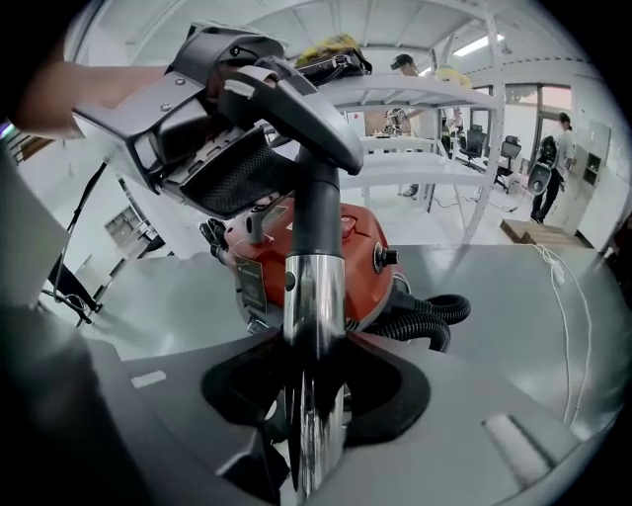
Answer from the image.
Distance from the spot at pixel (242, 276) to the chrome wand @ (314, 297)? Tell me briefly.

Around 0.162 metres, point to point.

Does the spot at pixel (406, 247) lie farther from the camera than the black ribbed hose @ (434, 317)?

Yes

